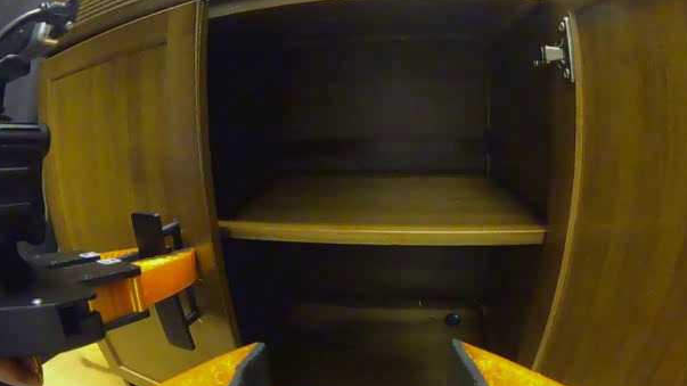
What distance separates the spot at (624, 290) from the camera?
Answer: 6.1 inches
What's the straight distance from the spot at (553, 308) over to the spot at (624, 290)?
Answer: 3.9 inches
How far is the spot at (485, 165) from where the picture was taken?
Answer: 22.9 inches
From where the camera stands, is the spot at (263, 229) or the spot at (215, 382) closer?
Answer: the spot at (215, 382)
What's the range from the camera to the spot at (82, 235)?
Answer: 13.5 inches
